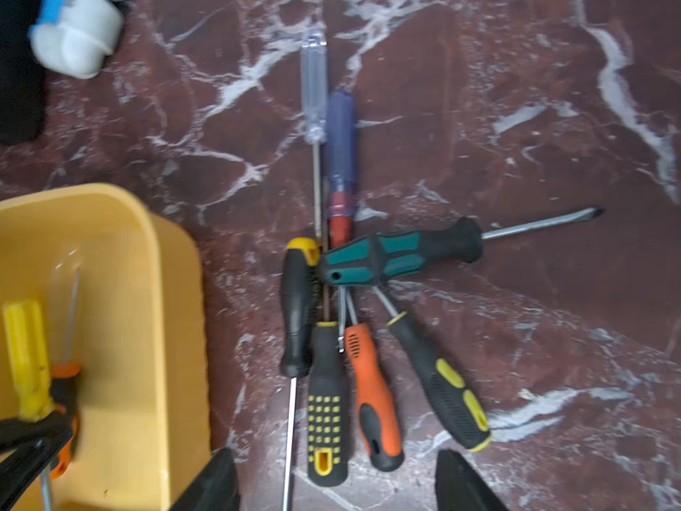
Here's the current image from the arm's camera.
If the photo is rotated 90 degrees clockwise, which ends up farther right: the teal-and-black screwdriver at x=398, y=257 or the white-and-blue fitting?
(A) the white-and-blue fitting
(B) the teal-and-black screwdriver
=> A
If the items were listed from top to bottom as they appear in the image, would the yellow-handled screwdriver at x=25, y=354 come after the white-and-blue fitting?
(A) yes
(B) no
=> A
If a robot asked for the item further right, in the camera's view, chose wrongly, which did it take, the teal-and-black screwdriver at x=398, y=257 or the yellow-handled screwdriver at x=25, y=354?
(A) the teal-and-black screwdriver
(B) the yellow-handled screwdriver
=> B
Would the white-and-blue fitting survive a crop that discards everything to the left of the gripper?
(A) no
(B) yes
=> A
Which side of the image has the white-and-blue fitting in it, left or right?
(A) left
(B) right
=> A
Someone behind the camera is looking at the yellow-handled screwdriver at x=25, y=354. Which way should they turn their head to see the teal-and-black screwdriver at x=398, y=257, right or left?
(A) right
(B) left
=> A
